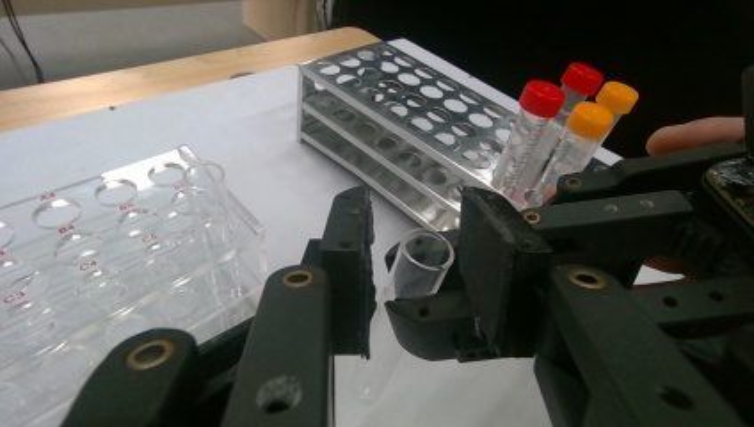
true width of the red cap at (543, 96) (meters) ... 0.02
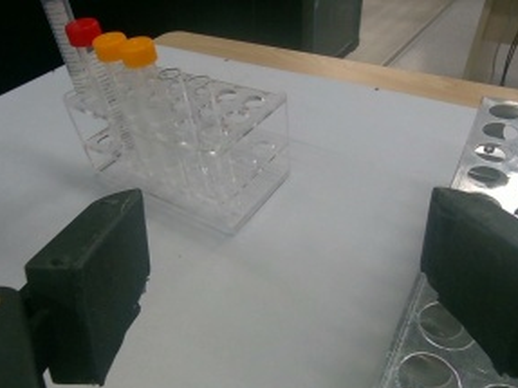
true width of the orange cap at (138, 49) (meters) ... 0.02
